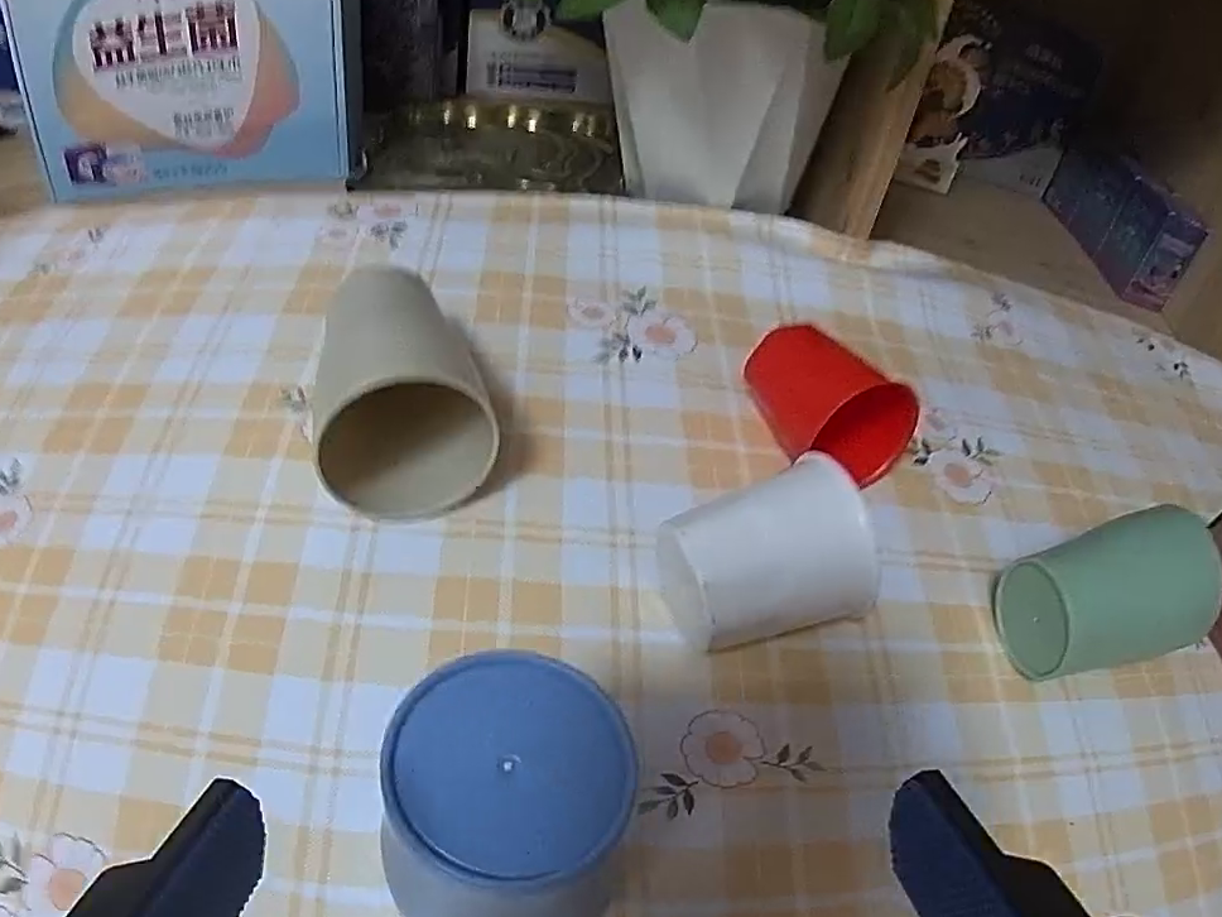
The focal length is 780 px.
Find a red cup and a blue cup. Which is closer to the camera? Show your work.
Red cup: at (818, 393), depth ≈ 31.5 cm
Blue cup: at (510, 764), depth ≈ 15.5 cm
Depths: 15.5 < 31.5
Answer: blue cup
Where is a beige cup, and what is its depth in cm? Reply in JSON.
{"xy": [404, 427], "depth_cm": 33.6}
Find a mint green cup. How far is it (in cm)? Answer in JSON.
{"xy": [1134, 587], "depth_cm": 26.6}
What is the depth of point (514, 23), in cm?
57.5
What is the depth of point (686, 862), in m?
0.246
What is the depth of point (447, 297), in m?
0.405
